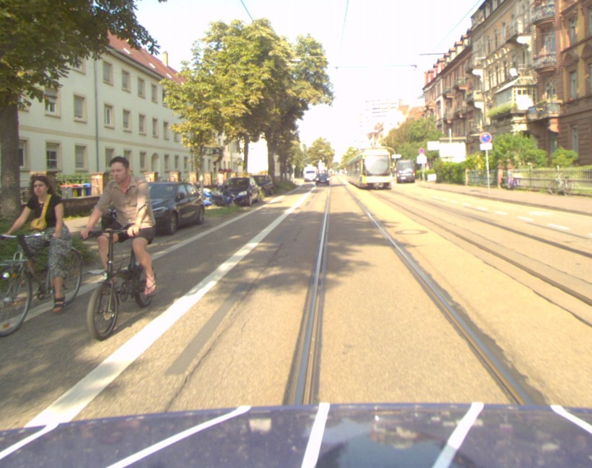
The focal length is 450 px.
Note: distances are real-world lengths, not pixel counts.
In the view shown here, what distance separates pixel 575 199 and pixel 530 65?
22287 mm

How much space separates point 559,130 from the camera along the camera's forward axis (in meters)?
31.1

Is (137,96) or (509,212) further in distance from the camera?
(137,96)

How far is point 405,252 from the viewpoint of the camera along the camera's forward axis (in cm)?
907

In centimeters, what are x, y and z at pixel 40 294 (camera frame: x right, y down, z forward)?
(-289, 65, 548)

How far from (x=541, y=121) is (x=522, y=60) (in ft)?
22.2

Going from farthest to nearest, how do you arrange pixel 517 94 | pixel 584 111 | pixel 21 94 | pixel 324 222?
pixel 517 94 → pixel 584 111 → pixel 324 222 → pixel 21 94

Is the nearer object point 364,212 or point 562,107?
point 364,212

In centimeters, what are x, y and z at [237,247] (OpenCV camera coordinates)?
(-132, 27, 1068)

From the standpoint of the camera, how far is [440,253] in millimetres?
8715

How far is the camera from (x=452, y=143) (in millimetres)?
42121

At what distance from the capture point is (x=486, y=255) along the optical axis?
841 centimetres

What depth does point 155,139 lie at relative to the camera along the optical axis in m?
38.9

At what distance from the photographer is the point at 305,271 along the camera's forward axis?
25.1 ft

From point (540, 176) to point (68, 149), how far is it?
86.8ft

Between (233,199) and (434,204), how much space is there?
903cm

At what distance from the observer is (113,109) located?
31.5 meters

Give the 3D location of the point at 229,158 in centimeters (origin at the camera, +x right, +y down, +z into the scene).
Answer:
(-951, -1102, 6557)

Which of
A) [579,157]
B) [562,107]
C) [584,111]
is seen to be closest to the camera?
[579,157]

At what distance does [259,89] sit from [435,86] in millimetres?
52566

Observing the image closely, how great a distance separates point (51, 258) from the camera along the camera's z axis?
5.48m

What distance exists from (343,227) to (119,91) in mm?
25656

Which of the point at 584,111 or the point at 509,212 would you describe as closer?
the point at 509,212
